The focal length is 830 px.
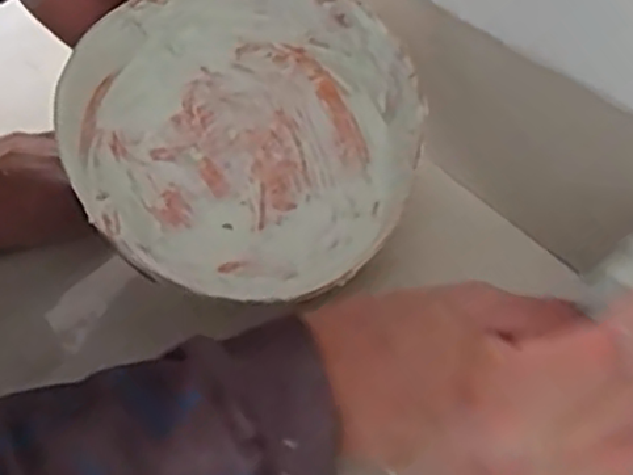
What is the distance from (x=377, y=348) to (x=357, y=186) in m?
0.174

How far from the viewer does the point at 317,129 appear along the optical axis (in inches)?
18.11

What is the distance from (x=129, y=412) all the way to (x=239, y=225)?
0.540ft

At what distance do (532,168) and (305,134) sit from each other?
0.410ft

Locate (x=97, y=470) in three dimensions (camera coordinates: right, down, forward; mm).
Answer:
(-68, 73, 260)

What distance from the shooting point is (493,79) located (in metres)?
0.398

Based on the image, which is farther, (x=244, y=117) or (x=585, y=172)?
(x=244, y=117)

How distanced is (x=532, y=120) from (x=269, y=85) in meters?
0.153

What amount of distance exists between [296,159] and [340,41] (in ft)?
0.236

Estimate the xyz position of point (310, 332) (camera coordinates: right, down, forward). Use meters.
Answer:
(-0.002, 0.034, 0.298)

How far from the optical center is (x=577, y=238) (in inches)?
15.46

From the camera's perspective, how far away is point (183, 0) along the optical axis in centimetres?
45.2

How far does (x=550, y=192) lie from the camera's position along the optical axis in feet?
1.299

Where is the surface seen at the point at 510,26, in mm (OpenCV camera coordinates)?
(85, -92, 363)

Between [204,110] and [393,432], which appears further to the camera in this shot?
[204,110]

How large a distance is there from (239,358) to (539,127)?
0.185m

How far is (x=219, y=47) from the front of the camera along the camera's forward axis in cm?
46.7

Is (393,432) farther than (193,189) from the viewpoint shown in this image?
No

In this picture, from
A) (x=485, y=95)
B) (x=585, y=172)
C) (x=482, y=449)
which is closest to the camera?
(x=482, y=449)

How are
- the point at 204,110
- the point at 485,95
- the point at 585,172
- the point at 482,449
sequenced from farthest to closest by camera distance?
the point at 204,110, the point at 485,95, the point at 585,172, the point at 482,449

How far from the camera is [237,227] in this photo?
42.3 centimetres

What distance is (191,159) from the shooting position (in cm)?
43.5

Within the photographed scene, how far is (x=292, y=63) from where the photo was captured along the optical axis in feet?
1.571
